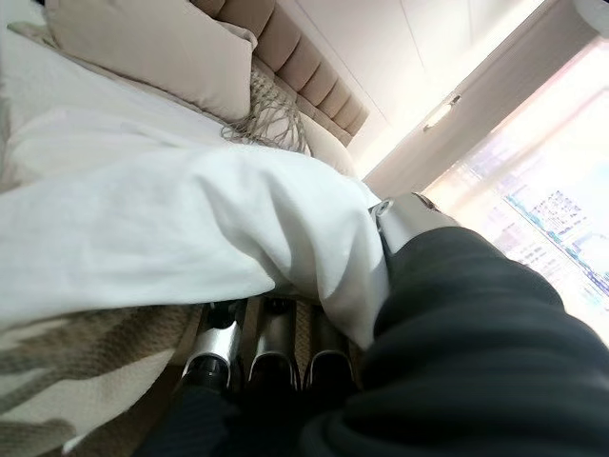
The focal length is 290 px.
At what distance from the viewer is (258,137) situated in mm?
1179

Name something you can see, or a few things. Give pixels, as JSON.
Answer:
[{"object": "padded headboard", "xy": [304, 77]}, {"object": "duvet", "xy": [191, 219]}]
